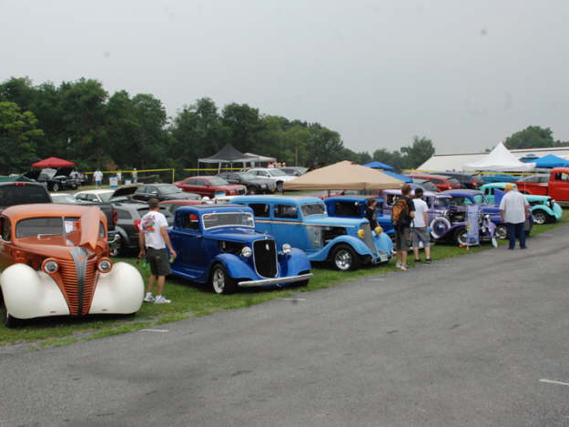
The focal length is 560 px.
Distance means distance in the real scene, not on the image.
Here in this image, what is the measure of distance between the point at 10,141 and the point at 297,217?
5646 cm

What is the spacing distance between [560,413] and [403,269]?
874 cm

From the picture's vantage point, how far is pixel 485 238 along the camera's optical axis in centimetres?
1784

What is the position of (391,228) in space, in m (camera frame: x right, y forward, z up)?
(3.23, 16.80, -0.47)

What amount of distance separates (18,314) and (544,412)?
22.3 feet

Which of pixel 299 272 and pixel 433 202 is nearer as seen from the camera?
pixel 299 272

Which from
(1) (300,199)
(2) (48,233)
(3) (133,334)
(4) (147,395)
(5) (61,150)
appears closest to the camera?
(4) (147,395)

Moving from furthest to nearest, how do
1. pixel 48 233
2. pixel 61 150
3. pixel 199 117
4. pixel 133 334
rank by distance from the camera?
pixel 199 117 → pixel 61 150 → pixel 48 233 → pixel 133 334

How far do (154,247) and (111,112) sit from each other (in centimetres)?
6070

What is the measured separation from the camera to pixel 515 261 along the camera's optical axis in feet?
46.5

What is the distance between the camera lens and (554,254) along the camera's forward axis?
15.3 m

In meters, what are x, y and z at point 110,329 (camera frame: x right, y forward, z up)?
(-2.54, 8.16, -1.69)

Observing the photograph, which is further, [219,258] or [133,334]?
[219,258]

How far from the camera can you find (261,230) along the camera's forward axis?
1418 cm

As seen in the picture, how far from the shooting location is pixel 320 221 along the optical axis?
45.9 ft

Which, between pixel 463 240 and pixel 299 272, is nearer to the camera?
pixel 299 272

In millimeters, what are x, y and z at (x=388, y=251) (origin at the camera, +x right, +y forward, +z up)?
(2657, 14288, -979)

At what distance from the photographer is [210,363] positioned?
6342 millimetres

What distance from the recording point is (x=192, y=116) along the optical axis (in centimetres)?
7928

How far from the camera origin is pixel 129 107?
70016 millimetres

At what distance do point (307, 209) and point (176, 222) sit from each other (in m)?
3.56

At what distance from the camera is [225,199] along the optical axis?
17.9m

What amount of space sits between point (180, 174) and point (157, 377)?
5211 centimetres
